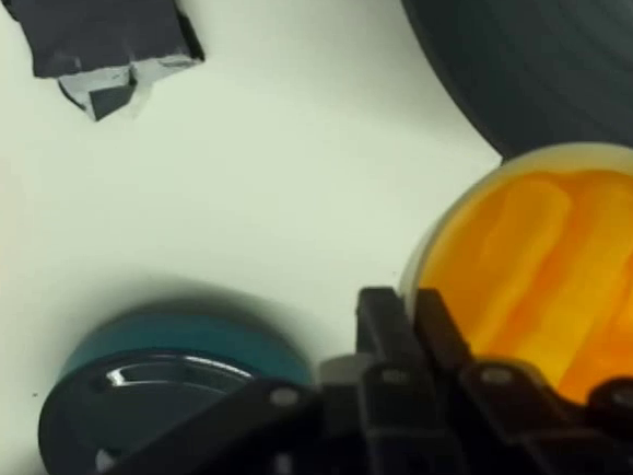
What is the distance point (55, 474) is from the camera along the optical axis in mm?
309

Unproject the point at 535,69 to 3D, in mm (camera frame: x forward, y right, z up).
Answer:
(233, 61, 48)

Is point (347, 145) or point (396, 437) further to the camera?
point (347, 145)

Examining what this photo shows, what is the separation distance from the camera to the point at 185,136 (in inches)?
10.25

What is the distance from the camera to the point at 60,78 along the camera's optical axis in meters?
0.241

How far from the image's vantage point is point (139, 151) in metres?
0.264

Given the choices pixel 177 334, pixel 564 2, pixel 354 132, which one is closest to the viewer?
pixel 564 2

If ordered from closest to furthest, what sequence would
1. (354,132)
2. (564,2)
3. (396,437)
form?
(396,437) < (564,2) < (354,132)

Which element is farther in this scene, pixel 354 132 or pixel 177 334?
pixel 177 334

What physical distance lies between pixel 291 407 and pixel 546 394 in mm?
40

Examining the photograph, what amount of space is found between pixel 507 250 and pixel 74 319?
0.192 m

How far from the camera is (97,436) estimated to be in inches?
11.52

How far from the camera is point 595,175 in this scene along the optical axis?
0.176m

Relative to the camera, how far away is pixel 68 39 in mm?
235

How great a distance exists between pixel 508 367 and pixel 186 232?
168 mm

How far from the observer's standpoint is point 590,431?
0.356ft

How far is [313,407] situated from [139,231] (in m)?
0.175

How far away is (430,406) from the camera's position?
119 millimetres

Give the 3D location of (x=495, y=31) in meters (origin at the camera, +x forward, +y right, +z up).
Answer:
(0.225, 0.049, 0.057)

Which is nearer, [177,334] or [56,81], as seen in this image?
[56,81]

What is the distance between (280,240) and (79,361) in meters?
0.084

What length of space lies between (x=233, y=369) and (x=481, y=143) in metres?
0.112

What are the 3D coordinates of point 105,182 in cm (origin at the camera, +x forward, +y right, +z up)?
(27.0, -7.3, 1.9)
